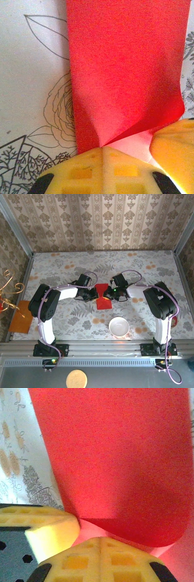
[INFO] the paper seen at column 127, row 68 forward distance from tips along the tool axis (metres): 0.018
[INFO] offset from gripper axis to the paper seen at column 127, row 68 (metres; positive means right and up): (0.013, 0.047)
